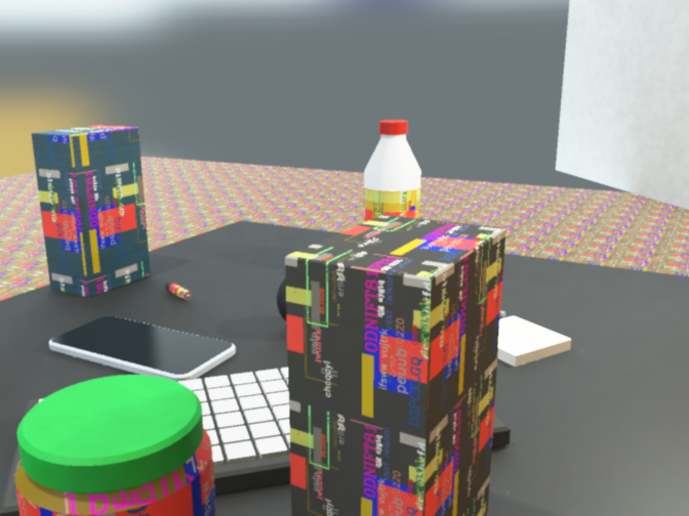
<question>Okay, the phone seen at (144, 348) versus the surface at (87, 388): which one's closer to the camera?</question>
<answer>The surface at (87, 388)</answer>
<question>Depth of the box seen at (92, 208) from the viewer in metres? Roughly is fine.</question>
<answer>Approximately 0.71 meters</answer>
<question>Tell me the distance from the viewpoint to the jar seen at (116, 452). (Unit: metres) Roughly is fine.</question>
<answer>Approximately 0.25 meters</answer>
<question>the tile seen at (527, 342) further from lens than the surface at (239, 268)</question>
<answer>No</answer>
<question>What distance separates the surface at (239, 268) from the box seen at (92, 208) in metres? Roughly is fine.</question>
<answer>Approximately 0.19 meters</answer>
<question>Say which is nearer to the lens: the surface at (531, 435) or the surface at (158, 254).</question>
<answer>The surface at (531, 435)</answer>
<question>How far is the jar seen at (116, 452) from the surface at (396, 382) in metres? Roughly is fine.</question>
<answer>Approximately 0.11 meters</answer>
